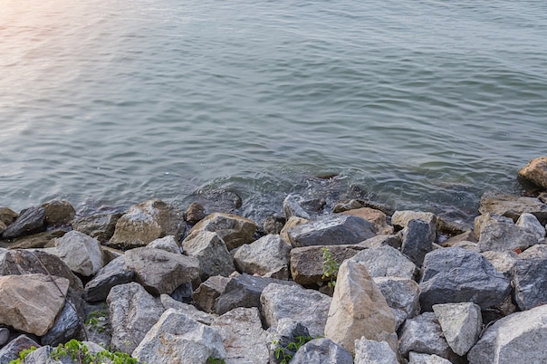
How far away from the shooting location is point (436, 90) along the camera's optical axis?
582 inches

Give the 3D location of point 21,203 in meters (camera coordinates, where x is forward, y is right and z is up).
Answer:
(10.32, -4.14, -0.35)

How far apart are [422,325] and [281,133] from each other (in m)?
8.07

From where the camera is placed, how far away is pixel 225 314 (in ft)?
17.3

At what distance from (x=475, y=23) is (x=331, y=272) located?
1622 cm

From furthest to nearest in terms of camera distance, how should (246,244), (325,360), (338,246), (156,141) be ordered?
(156,141) → (246,244) → (338,246) → (325,360)

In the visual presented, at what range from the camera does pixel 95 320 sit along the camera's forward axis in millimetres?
5404

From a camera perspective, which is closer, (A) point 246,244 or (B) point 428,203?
(A) point 246,244

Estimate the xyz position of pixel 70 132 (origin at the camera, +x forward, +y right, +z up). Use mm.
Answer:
(12858, -4158, 1010)

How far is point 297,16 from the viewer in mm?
21450

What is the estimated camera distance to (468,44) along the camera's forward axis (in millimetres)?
17932

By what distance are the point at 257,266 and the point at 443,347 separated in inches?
112

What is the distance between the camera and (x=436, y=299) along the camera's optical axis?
17.5 ft

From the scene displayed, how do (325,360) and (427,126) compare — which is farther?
(427,126)

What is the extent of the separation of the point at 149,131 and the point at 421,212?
6254 millimetres

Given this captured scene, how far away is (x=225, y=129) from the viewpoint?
12.9m

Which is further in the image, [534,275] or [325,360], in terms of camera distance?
[534,275]

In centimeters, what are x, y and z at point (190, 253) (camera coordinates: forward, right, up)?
(724, -95, -83)

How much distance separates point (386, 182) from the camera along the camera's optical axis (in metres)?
10.5

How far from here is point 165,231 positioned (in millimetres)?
8836

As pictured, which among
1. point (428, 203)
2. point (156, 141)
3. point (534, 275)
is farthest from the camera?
point (156, 141)

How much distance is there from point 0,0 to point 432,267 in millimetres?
24699

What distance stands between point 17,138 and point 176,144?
10.6 feet
